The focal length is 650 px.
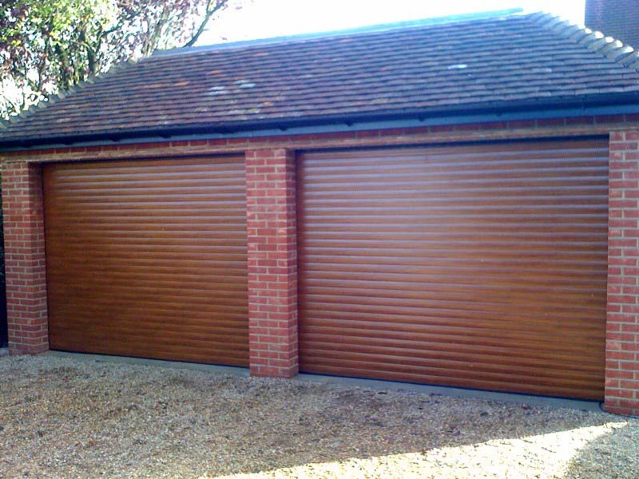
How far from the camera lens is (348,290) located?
24.9 feet

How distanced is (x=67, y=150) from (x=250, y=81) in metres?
2.65

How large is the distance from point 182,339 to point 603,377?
508 centimetres

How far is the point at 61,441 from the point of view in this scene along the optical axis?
5.72 m

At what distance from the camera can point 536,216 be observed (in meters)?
6.67

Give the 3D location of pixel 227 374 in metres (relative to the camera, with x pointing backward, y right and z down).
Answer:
(-7.96, -1.13, 1.65)

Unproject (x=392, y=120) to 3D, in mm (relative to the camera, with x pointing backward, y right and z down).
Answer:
(-6914, 778, -1263)

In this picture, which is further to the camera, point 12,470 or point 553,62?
point 553,62

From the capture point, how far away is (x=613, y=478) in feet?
15.3

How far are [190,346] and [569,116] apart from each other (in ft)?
17.5

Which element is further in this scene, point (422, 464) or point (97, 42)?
point (97, 42)

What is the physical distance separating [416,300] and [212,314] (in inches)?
106

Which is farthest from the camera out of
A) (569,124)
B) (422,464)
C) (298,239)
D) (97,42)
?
(97,42)

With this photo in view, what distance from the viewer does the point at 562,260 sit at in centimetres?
659

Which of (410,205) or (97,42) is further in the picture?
(97,42)

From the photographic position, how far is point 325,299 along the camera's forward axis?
304 inches

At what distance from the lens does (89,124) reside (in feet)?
28.6

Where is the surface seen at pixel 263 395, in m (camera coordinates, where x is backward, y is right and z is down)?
(-7.00, -0.61, 1.68)

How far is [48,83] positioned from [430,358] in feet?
42.4

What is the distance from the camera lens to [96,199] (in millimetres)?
9000

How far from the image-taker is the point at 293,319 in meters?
7.73

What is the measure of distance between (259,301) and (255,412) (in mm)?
1648

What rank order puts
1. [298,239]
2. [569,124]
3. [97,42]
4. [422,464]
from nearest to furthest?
[422,464], [569,124], [298,239], [97,42]
